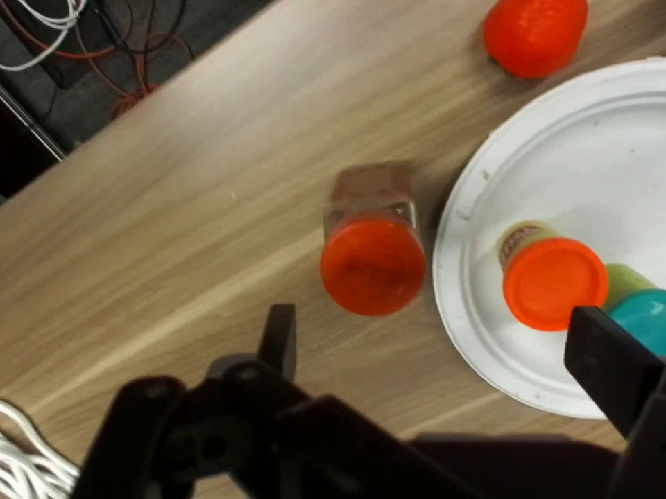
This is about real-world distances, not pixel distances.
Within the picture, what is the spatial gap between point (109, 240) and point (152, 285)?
40 millimetres

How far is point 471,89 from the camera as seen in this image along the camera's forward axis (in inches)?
10.98

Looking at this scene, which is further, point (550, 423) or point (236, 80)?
point (550, 423)

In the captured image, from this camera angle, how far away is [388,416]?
366 mm

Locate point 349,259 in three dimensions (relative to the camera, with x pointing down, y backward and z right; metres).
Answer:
(0.004, -0.204, 0.007)

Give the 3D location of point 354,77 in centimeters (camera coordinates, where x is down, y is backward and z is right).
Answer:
(-9.6, -28.2, 1.2)

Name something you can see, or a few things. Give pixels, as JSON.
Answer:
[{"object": "white cord", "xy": [15, 450]}]

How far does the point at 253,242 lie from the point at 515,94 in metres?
0.18

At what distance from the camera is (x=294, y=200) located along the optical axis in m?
0.31

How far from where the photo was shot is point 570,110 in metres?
0.26

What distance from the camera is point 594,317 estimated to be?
5.69 inches

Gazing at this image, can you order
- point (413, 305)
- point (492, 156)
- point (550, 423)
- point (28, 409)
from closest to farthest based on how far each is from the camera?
point (492, 156)
point (413, 305)
point (550, 423)
point (28, 409)

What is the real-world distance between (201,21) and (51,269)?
1.12m

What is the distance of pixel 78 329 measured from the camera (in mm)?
363

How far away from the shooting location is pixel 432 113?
0.29m

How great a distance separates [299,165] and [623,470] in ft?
0.82

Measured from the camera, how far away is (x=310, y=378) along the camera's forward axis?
360mm

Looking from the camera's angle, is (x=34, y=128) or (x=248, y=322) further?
(x=34, y=128)
